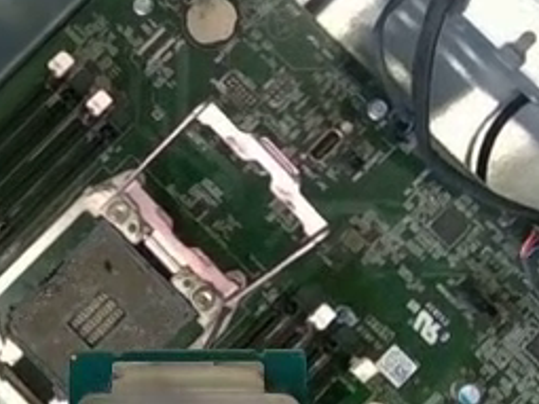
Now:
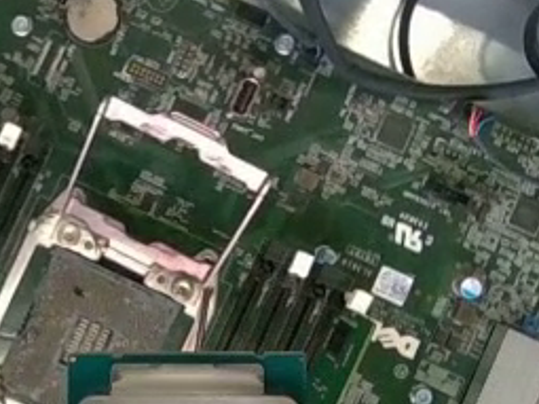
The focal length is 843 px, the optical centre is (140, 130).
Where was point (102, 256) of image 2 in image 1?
[141, 243]
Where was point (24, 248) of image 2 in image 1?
[72, 209]
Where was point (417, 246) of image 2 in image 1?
[432, 338]
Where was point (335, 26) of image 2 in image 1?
[431, 110]
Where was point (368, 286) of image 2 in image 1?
[374, 358]
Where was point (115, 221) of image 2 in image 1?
[166, 214]
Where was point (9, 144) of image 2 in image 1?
[96, 110]
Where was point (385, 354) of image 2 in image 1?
out of view
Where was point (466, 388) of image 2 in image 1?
out of view
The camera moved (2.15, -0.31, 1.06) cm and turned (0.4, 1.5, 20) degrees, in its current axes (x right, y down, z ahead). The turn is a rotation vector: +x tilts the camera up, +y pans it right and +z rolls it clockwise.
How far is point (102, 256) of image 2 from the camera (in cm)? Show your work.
In image 1: (141, 243)
Lens distortion: small
With the camera's turn undone = (141, 243) rotated by (-0.4, -1.5, -20) degrees = (159, 245)
Disparity in x = 159 - 102 = 57 px
Pixels from centre = 159 - 140 = 19 px
Depth = (focal length · move right - pixels from centre · move ahead) / disparity = (843 · 2.15 - 19 · 1.06) / 57 = (1812.45 - 20.14) / 57 = 1792.31 / 57 = 31.4 cm
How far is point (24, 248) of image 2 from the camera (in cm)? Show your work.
In image 1: (72, 209)
Lens distortion: small
With the camera's turn undone = (72, 209) rotated by (-0.4, -1.5, -20) degrees = (82, 237)
Disparity in x = 82 - 24 = 58 px
Pixels from centre = 82 - 140 = -58 px
Depth = (focal length · move right - pixels from centre · move ahead) / disparity = (843 · 2.15 - (-58) · 1.06) / 58 = (1812.45 - (-61.48)) / 58 = 1873.93 / 58 = 32.3 cm
